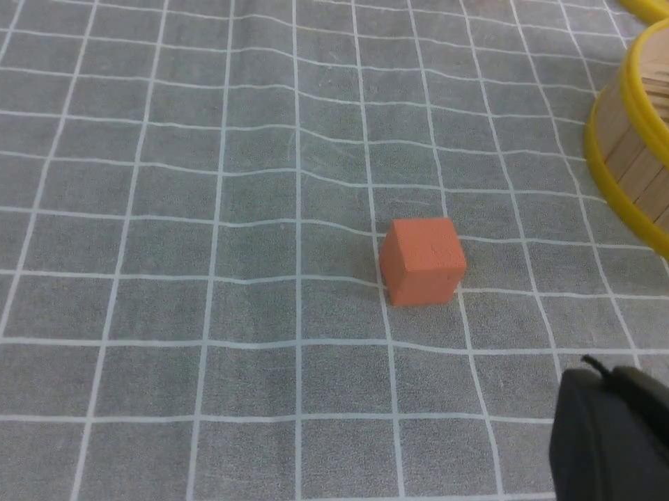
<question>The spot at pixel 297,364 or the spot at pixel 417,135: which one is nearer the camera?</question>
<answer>the spot at pixel 297,364</answer>
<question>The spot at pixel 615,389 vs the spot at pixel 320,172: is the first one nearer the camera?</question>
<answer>yes</answer>
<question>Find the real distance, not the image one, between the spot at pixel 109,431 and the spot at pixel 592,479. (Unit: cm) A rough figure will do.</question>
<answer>25 centimetres</answer>
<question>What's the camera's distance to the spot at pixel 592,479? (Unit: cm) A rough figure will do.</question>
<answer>9 centimetres</answer>
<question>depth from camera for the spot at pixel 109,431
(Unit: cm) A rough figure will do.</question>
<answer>29 centimetres</answer>
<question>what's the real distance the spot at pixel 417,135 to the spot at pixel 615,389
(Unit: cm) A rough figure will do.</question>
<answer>35 centimetres</answer>
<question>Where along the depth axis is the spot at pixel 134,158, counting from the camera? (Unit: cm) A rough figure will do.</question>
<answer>39 centimetres</answer>
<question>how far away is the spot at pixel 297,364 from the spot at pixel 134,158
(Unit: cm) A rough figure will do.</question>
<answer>17 centimetres</answer>
